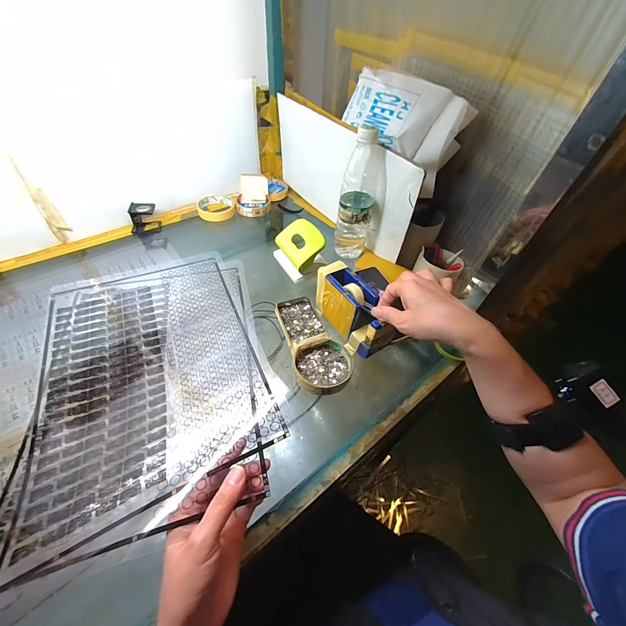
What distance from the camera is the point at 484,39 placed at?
1.396 feet

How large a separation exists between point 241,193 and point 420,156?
0.417m

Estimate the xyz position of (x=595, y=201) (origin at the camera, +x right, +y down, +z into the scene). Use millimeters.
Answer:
(385, -152, 386)

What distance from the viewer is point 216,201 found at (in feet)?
2.297

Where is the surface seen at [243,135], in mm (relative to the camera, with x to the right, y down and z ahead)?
(-164, -420, 671)

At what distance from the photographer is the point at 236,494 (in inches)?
9.89

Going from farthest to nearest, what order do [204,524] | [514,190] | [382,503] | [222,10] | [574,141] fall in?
1. [382,503]
2. [222,10]
3. [514,190]
4. [574,141]
5. [204,524]

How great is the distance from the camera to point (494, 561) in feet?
2.921

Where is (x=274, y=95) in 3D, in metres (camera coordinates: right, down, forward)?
(-0.089, -0.495, 0.644)

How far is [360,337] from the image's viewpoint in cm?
41.3

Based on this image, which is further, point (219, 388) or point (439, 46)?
point (439, 46)

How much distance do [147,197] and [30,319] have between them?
1.114ft

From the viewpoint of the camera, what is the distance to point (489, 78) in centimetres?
43.5

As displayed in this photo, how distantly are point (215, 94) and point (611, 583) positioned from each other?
0.887 m

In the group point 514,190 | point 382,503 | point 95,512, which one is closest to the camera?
point 95,512

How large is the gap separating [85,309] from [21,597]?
349 millimetres

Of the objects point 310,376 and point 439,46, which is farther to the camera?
point 439,46

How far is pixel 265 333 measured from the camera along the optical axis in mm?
670

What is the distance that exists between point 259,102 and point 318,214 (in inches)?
11.39

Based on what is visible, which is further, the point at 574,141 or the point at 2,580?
the point at 574,141

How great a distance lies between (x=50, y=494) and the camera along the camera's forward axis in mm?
283

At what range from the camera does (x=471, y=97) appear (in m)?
0.470

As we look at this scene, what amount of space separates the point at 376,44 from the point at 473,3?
0.728 feet
